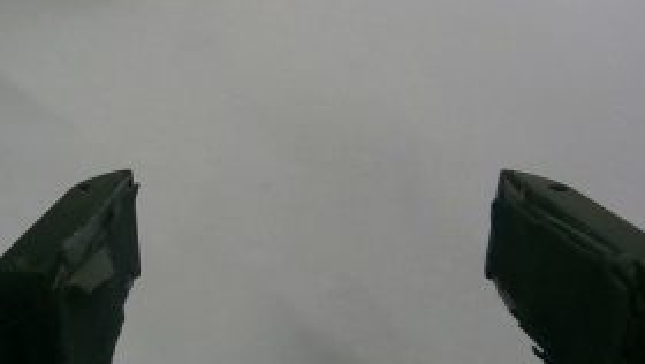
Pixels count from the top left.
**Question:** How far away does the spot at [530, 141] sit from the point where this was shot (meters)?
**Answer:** 0.208 m

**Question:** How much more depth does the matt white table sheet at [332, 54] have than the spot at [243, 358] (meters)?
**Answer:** 0.086 m

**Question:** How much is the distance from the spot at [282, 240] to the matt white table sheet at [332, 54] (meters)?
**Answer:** 0.102 m

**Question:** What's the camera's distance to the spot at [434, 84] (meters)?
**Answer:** 0.226 m

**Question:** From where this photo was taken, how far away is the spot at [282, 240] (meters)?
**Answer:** 0.174 m

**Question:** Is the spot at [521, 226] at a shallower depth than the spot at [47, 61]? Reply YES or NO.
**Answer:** YES

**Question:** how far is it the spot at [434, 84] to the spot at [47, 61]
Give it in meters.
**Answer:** 0.180 m

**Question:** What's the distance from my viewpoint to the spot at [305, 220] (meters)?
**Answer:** 0.179 m

